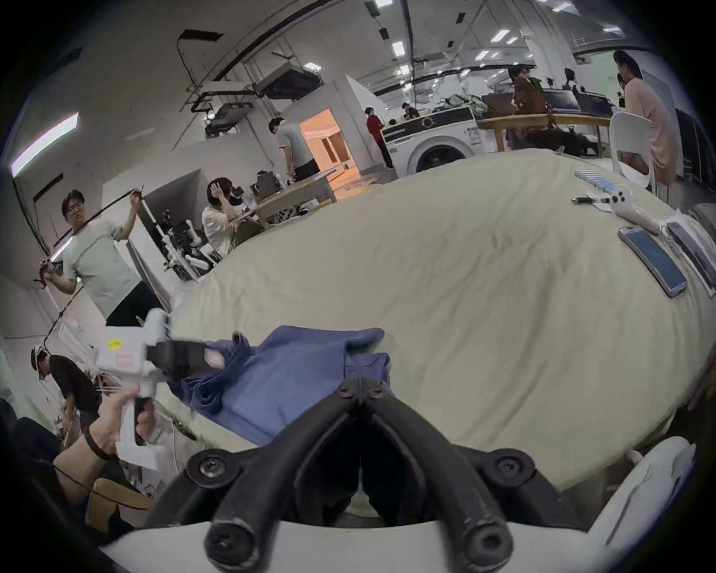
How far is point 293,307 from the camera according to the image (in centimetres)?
37.5

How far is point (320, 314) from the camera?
0.33 meters

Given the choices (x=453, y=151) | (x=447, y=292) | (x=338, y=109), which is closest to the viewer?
(x=447, y=292)

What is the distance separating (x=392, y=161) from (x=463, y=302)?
4.126ft

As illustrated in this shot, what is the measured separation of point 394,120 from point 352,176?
83.47 inches

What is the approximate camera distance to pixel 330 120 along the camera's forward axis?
4.92 meters

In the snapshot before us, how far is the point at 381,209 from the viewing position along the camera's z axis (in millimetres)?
622

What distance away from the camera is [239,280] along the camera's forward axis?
66.5 centimetres

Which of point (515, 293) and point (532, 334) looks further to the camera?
point (515, 293)

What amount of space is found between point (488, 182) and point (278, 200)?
47.45 inches

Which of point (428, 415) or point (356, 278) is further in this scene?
point (356, 278)

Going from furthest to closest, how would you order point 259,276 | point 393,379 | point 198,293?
point 198,293 → point 259,276 → point 393,379

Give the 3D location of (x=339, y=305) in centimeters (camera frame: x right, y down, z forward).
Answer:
(-2.9, 2.9, 32.4)

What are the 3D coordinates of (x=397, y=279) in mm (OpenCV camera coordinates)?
(59, -11, 314)

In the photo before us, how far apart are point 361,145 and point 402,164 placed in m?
5.13

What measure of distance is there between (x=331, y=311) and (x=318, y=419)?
0.25 m

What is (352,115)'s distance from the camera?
4656 mm

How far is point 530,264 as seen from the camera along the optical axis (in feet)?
0.72

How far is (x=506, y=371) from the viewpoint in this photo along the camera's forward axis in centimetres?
14.8

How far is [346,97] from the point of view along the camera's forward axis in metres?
4.33

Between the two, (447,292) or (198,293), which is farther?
(198,293)

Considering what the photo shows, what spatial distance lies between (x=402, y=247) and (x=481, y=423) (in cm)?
31.2

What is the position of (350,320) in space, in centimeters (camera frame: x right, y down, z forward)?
(-1.0, 4.6, 28.6)
